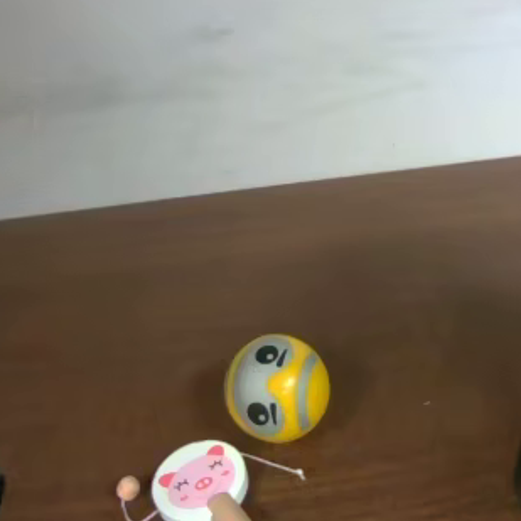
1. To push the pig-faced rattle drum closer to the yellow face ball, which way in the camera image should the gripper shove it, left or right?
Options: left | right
right
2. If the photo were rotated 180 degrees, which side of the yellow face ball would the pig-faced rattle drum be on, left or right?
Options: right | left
right
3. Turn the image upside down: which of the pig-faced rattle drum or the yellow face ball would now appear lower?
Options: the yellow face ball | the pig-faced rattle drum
the yellow face ball
